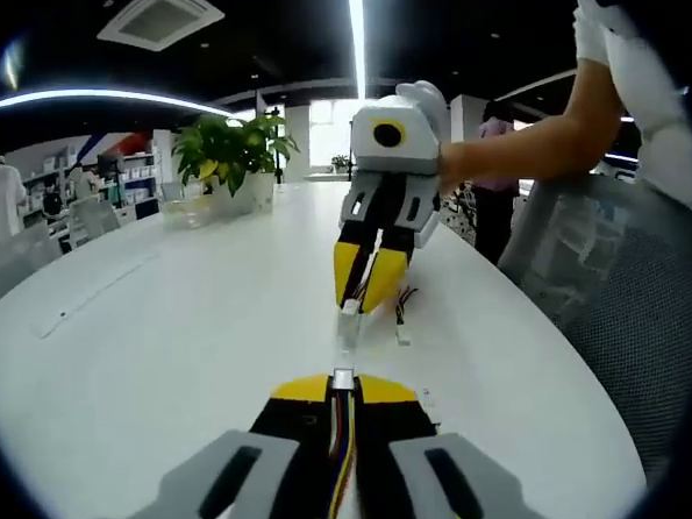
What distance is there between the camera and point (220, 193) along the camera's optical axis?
0.603 meters

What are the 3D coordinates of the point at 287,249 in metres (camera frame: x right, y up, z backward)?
(-0.090, 0.015, -0.376)

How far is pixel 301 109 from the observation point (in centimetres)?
483.7

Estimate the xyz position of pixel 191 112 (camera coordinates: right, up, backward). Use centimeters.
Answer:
(-357.5, 341.9, -410.4)

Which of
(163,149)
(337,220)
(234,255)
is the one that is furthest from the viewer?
(163,149)

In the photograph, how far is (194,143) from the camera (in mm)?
541

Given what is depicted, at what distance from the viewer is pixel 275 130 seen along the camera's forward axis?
0.642 metres

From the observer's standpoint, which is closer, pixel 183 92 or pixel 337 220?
pixel 337 220

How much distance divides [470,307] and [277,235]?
35.7 centimetres

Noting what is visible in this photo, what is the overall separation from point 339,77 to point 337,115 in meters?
1.023

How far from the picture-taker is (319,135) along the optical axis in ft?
16.402

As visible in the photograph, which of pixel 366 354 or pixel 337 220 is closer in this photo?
pixel 366 354

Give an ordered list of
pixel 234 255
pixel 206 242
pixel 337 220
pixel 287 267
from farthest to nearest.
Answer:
pixel 337 220 → pixel 206 242 → pixel 234 255 → pixel 287 267

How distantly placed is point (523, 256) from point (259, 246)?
1.331 feet

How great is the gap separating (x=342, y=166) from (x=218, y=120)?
3.503 meters

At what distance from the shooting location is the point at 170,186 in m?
1.073

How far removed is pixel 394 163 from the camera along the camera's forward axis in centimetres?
20.6

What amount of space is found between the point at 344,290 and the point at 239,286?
0.149m

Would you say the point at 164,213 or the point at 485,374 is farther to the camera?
the point at 164,213

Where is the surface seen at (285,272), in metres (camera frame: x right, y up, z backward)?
(-0.075, -0.016, -0.297)

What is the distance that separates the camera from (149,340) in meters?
0.159

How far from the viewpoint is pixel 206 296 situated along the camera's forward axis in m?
0.238

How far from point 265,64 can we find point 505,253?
4.606 m
